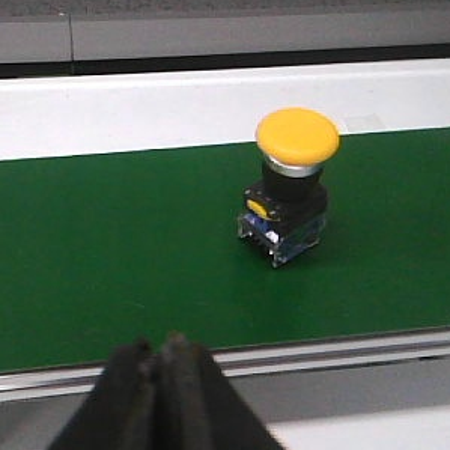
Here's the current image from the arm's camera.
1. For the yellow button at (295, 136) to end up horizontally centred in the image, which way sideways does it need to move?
left
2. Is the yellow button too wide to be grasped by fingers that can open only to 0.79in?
yes
